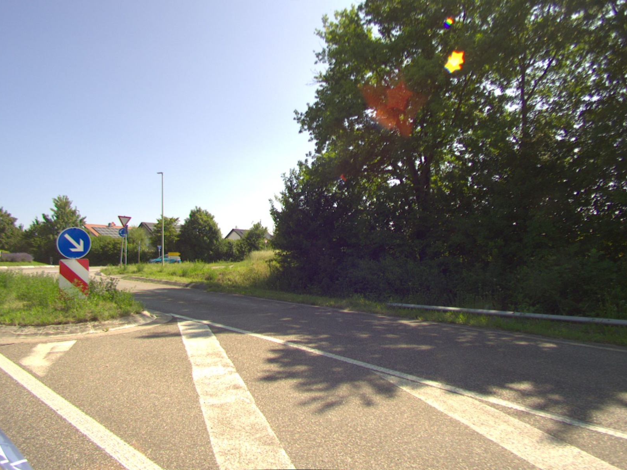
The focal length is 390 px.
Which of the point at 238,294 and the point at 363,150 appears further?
the point at 363,150

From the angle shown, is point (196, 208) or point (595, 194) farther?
point (196, 208)

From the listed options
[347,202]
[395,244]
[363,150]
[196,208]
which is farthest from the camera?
[196,208]

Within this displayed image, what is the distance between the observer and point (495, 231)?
520 inches

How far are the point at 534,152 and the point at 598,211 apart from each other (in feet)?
8.57

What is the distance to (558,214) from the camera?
40.6ft

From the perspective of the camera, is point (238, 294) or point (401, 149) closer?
point (238, 294)

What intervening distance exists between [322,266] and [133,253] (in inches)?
2011

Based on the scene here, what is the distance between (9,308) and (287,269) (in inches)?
498

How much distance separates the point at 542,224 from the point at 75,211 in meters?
66.0

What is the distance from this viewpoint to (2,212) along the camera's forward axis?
68437 mm

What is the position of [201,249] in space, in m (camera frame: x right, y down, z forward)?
(-18.04, 2.29, 62.22)

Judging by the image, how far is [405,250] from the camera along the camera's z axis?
14629 mm

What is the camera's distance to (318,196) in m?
17.9

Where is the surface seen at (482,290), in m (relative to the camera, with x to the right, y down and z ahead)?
(4.91, 1.57, 11.64)

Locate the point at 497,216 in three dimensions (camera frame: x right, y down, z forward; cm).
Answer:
(595, -59, 1292)

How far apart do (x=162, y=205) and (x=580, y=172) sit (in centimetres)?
3028

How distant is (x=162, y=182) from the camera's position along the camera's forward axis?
33.8m

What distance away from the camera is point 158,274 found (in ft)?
64.9

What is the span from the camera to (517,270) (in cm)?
1221

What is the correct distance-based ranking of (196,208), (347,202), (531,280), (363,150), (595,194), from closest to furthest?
(531,280) < (595,194) < (363,150) < (347,202) < (196,208)

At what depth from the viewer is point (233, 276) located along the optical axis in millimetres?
20835

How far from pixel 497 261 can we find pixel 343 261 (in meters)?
6.25
